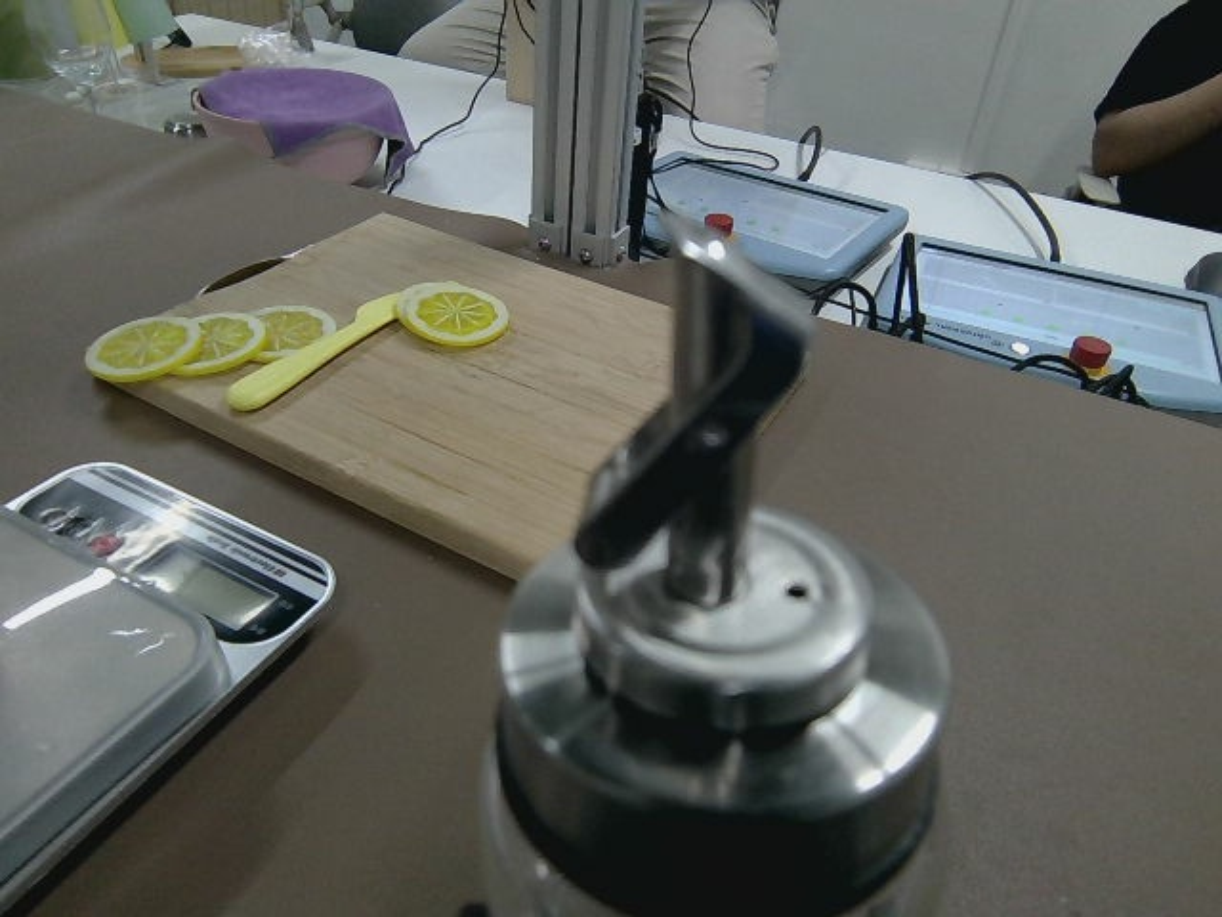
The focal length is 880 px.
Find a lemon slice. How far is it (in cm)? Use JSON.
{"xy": [447, 314], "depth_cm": 50.6}
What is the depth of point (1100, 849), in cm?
29.8
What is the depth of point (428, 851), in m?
0.282
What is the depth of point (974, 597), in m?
0.390
